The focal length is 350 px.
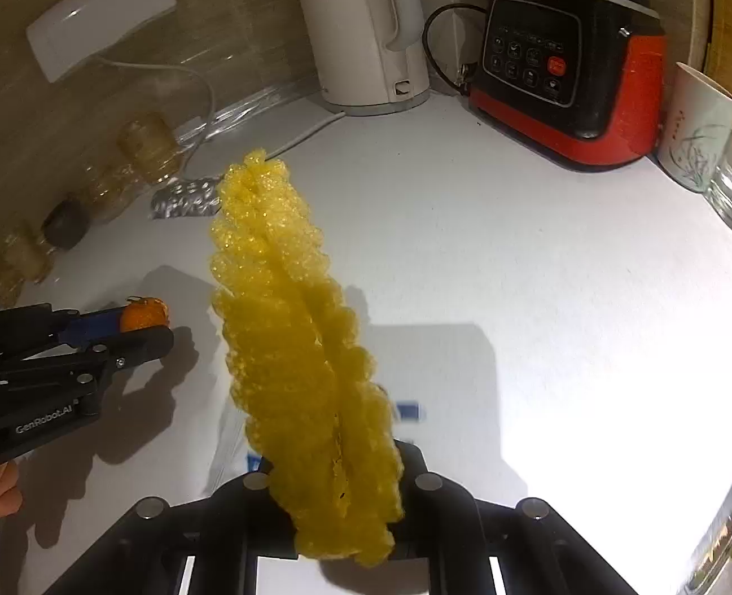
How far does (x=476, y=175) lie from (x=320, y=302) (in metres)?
0.260

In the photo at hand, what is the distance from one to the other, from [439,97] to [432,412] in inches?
16.14

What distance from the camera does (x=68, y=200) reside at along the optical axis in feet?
1.148

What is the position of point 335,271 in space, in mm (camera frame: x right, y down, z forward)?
(-21, -19, 244)

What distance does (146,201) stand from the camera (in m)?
0.379

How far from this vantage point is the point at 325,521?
6.3 centimetres

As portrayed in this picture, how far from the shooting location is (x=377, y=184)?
0.984 feet

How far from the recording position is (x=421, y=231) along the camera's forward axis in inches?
10.05

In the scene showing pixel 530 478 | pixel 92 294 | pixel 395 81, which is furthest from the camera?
pixel 395 81

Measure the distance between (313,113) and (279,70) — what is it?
0.389ft

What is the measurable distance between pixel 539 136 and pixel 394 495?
34.0cm

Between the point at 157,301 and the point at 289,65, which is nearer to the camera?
the point at 157,301

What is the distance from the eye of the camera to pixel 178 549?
2.13 inches

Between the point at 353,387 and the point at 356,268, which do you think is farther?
the point at 356,268

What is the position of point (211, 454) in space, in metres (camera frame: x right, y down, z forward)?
(-0.091, 0.092, 0.176)

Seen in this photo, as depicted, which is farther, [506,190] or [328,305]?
[506,190]

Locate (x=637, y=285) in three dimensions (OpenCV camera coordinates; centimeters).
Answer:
(20.1, -1.4, 19.8)

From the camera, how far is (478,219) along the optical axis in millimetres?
255

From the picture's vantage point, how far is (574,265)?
0.217m

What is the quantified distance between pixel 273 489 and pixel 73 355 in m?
0.112

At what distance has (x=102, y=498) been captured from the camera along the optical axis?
0.526ft

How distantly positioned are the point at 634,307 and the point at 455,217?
15.3 cm

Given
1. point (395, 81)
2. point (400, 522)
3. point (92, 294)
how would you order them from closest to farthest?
point (400, 522) < point (92, 294) < point (395, 81)
